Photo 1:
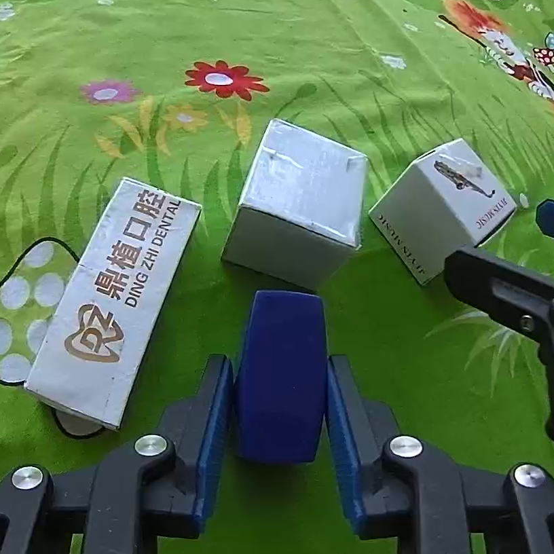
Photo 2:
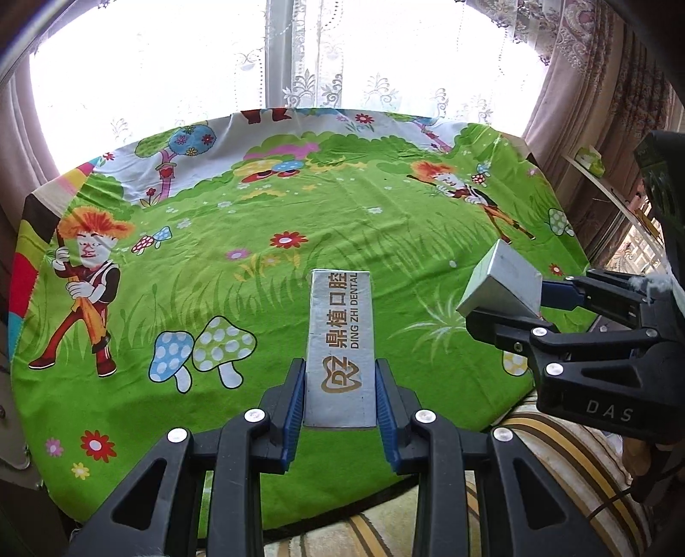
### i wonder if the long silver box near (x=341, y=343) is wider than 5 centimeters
No

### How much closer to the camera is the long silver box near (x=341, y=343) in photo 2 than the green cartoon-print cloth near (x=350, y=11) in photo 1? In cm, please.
15.8 centimeters

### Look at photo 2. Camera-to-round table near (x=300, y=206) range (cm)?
33.4 centimeters

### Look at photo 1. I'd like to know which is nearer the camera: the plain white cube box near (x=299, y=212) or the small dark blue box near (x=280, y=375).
The small dark blue box

